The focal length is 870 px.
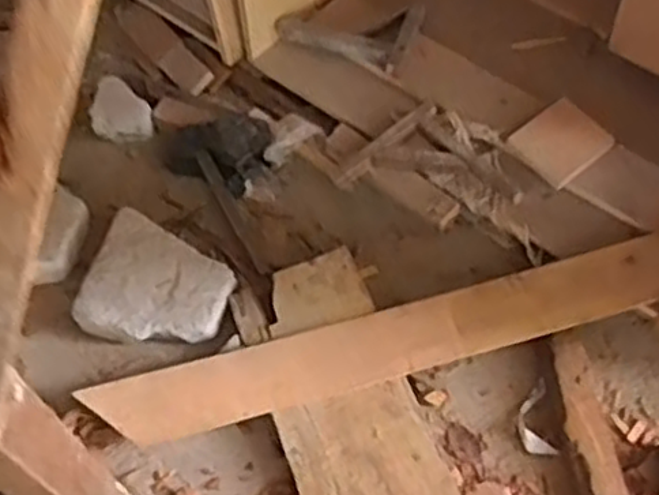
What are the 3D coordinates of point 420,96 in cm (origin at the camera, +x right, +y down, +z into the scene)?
(14.3, -23.8, 135.8)

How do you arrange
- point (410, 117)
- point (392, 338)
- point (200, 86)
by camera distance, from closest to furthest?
point (392, 338), point (410, 117), point (200, 86)

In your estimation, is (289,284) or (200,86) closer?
(289,284)

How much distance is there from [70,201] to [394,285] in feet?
1.62

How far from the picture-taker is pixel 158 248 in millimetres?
1252

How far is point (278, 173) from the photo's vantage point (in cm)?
137.4

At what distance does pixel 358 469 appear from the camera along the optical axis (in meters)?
1.11

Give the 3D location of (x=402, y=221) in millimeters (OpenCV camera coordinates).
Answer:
(111, -39, 1314)

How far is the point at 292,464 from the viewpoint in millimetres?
1131

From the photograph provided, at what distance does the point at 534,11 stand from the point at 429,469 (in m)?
0.80

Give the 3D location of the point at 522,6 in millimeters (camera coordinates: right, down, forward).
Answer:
(327, -409, 1452)

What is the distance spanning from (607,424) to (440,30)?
0.73m

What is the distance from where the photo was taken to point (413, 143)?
1.30 metres

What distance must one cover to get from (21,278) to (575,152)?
1.04 meters

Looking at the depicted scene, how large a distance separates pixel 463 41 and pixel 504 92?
0.19m

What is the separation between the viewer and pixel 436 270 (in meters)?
1.30

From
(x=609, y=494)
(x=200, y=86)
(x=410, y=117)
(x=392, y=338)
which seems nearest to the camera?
(x=609, y=494)

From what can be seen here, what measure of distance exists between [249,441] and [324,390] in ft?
0.40

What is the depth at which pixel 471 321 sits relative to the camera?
46.90 inches

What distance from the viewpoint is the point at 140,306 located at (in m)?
1.23

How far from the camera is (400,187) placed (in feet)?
4.29

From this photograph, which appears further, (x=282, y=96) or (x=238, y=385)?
(x=282, y=96)

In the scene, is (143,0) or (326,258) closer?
(326,258)
